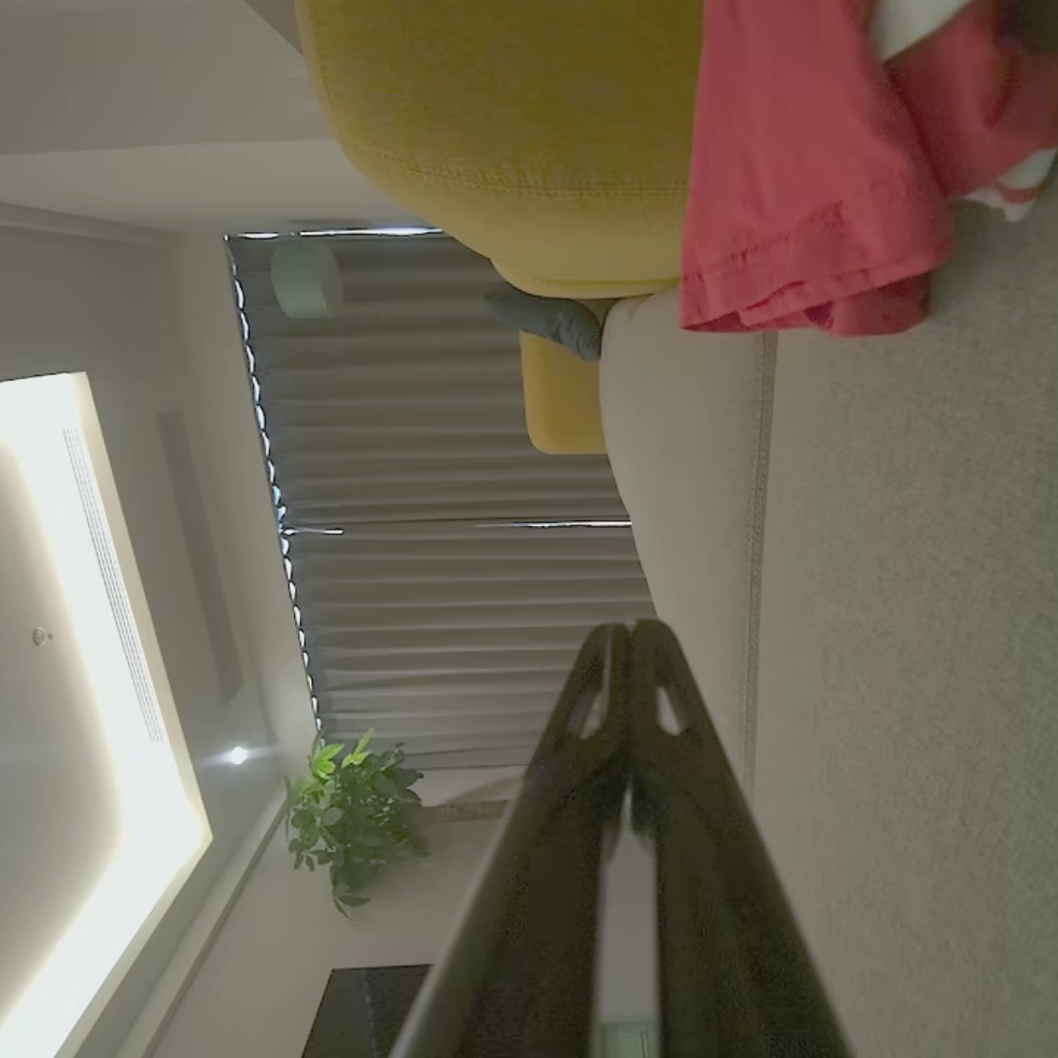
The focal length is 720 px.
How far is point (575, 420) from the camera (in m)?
2.955
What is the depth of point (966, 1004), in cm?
20.9
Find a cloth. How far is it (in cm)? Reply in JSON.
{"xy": [848, 137], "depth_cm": 15.7}
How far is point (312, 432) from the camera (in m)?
3.698
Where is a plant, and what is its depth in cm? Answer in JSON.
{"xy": [351, 798], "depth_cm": 349.3}
